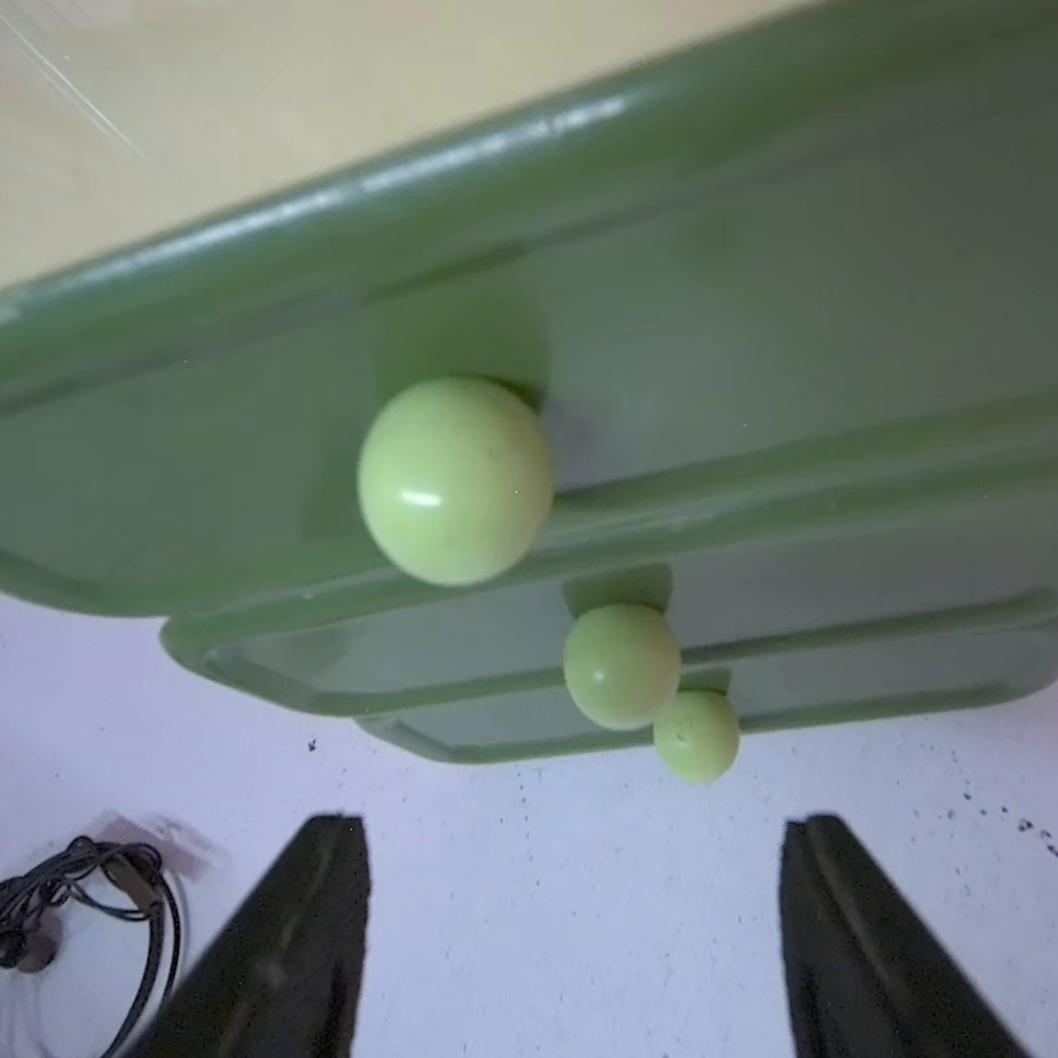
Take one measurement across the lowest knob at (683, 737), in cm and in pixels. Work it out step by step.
Physical span ~ 2.4 cm
Edge pixels: (653, 737), (741, 737)
Span in pixels = 741 - 653 = 88 px
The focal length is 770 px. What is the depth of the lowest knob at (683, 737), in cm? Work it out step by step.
Depth = focal length * physical span / span in pixels = 770 * 2.4 / 88 = 21.0 cm
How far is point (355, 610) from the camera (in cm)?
14.4
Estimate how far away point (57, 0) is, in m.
0.124
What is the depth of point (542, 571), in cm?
13.2
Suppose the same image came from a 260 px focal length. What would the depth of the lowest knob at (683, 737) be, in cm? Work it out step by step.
Depth = focal length * physical span / span in pixels = 260 * 2.4 / 88 = 7.1 cm
